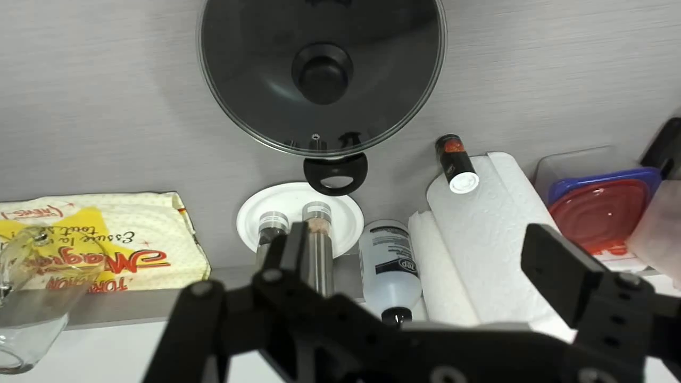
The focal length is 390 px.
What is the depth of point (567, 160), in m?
0.65
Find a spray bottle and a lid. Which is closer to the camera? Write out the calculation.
Spray bottle: pixel (391, 260), depth ≈ 66.0 cm
Lid: pixel (383, 96), depth ≈ 47.0 cm
Comparison: 47.0 < 66.0
Closer to the camera: lid
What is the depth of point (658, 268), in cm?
63.1
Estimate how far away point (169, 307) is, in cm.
80.6
